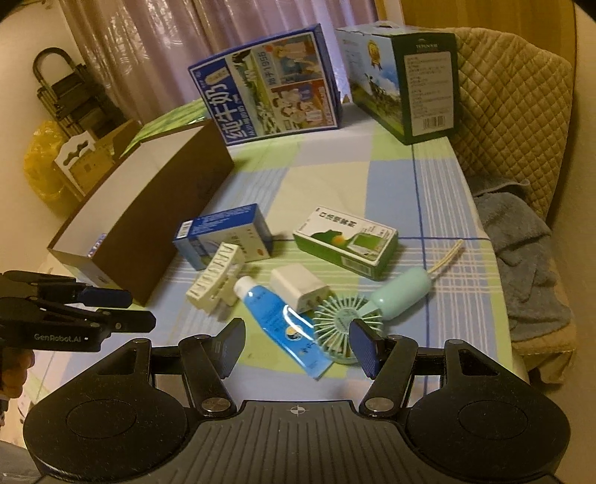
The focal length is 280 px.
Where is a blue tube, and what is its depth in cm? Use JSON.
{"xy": [290, 330], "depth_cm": 28.5}
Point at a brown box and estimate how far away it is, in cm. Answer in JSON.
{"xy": [116, 239], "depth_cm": 32.3}
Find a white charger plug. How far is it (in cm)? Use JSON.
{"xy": [301, 289], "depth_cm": 28.0}
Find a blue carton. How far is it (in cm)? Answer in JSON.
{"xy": [241, 226], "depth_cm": 32.9}
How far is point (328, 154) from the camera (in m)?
0.492
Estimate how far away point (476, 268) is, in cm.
27.5
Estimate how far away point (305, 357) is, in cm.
26.5
